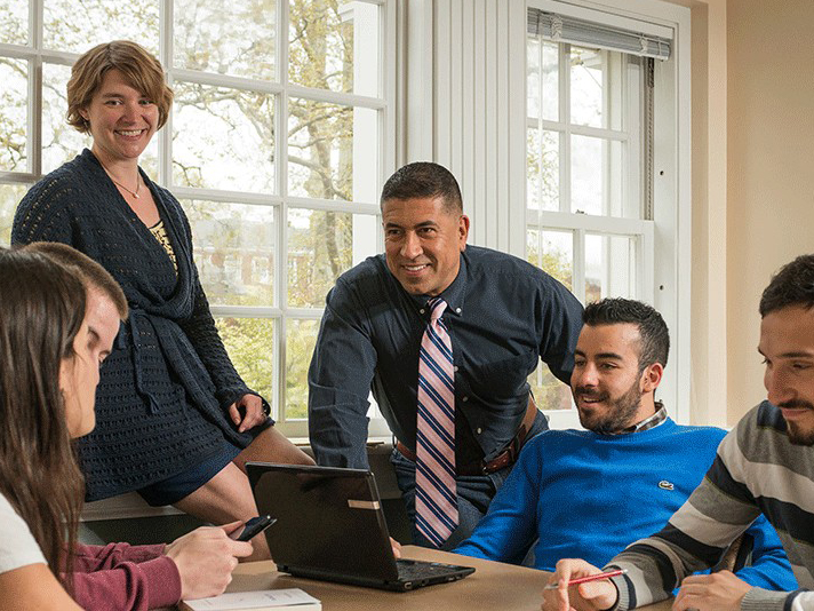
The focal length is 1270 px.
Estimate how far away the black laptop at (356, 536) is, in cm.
196.0
